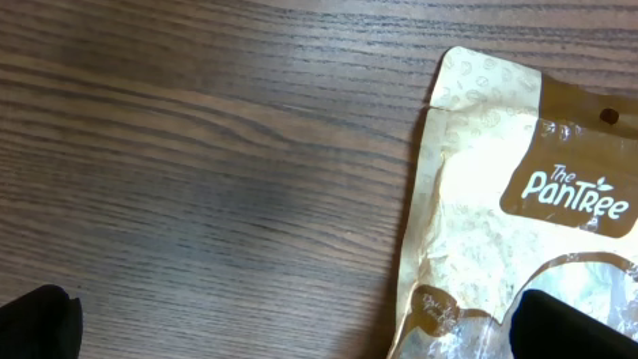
distance from camera to the point at (x=635, y=264) (centimetres) = 22
distance from camera to the point at (x=3, y=128) (centimetres) = 18
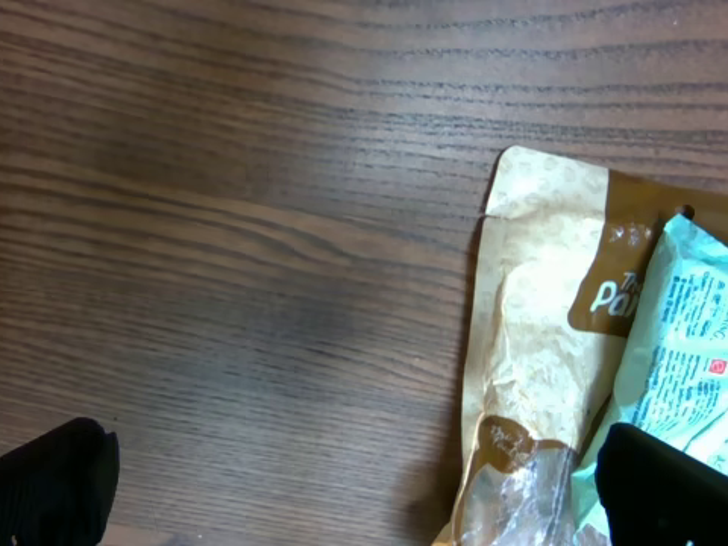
distance from camera to the point at (x=128, y=294) (centimetres) = 19
distance from camera to the point at (x=642, y=225) (centimetres) = 20
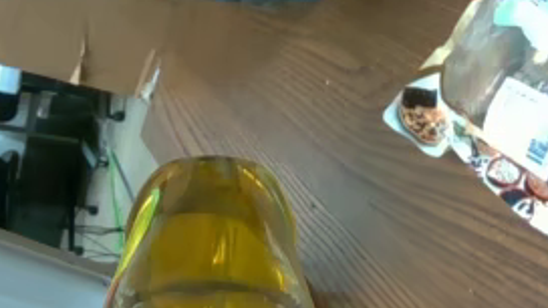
distance from camera to the point at (x=424, y=306) (centimetres) = 45
distance from camera to the point at (x=448, y=198) (centimetres) = 46
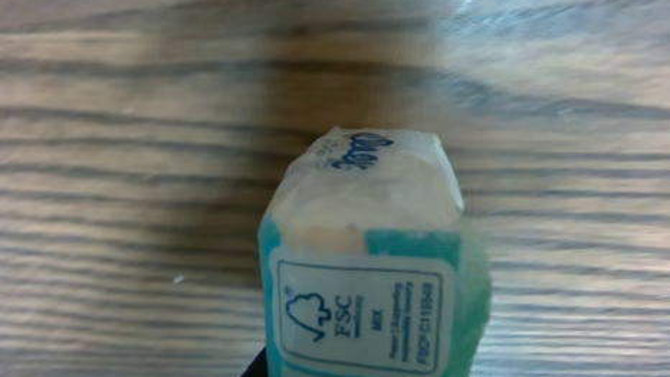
distance from camera to the point at (x=256, y=225) (centimetres) = 10
distance from camera to the point at (x=516, y=202) (centimetres) = 10
